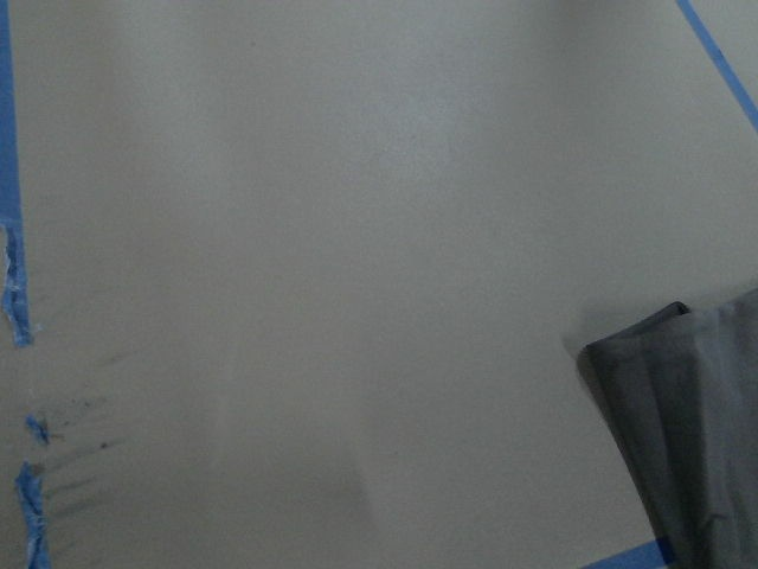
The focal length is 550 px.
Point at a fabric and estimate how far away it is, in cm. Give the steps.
Location: (678, 373)
Edge pixels: (672, 304), (672, 543)
Size in the image = 543 - 304 = 239 px
Real size ≈ 10.9 cm
Depth = focal length * real size / size in the image = 550 * 10.9 / 239 = 25.1 cm
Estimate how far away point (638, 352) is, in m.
0.256
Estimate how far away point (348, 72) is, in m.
0.297
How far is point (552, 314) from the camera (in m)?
0.259
